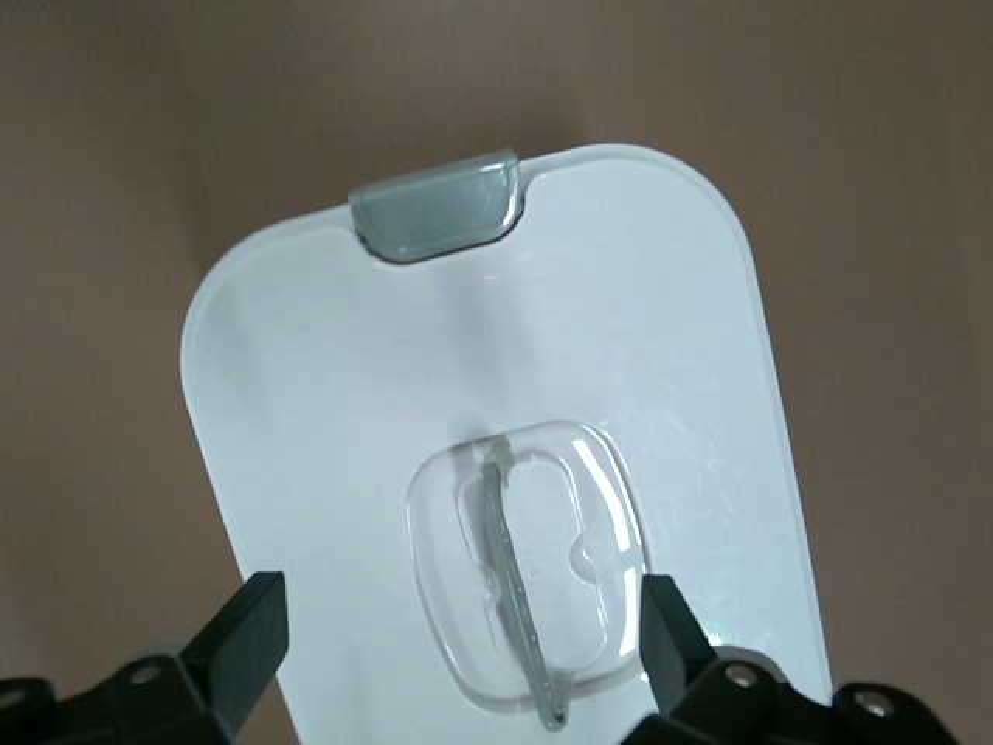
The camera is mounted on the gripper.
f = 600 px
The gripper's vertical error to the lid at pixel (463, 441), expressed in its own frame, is 3.0 cm up.
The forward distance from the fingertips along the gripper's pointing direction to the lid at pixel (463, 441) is 8.4 cm.
